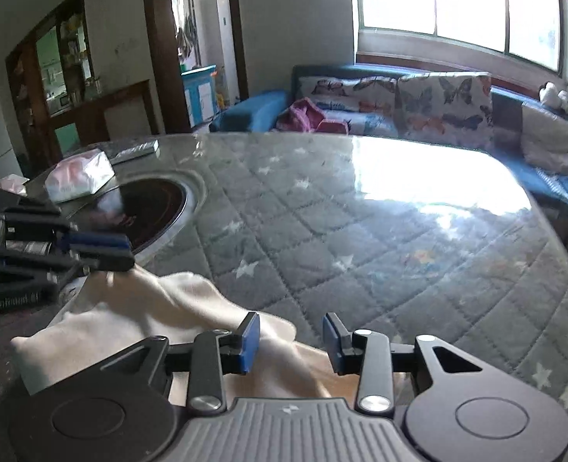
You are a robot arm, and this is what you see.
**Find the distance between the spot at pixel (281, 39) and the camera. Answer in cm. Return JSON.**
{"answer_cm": 167.7}

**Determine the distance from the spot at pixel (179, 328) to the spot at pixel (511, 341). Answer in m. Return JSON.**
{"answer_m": 0.257}

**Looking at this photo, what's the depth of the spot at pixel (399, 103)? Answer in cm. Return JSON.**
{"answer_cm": 153.0}

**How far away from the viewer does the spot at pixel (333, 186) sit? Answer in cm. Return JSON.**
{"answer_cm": 37.9}

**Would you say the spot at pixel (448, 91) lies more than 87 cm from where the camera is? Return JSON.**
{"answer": true}

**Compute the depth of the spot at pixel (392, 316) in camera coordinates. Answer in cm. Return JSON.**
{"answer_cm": 20.8}

